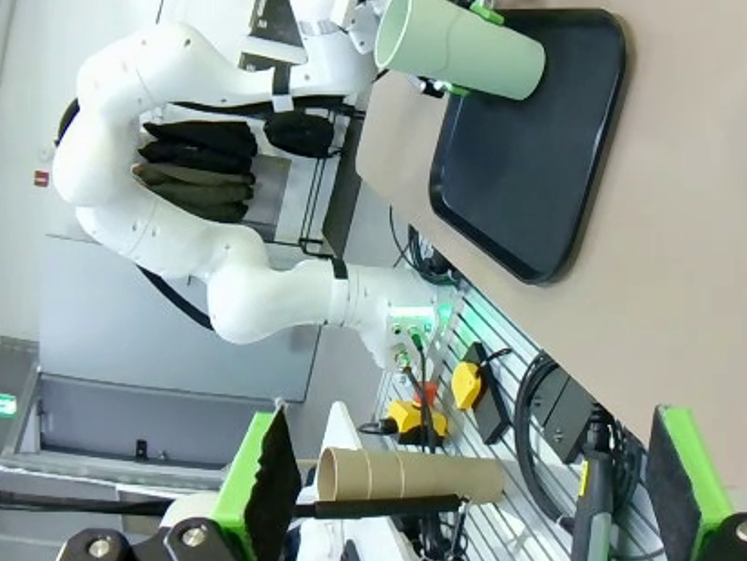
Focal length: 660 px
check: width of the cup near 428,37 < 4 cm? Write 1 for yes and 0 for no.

0

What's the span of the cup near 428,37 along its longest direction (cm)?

17.3 cm

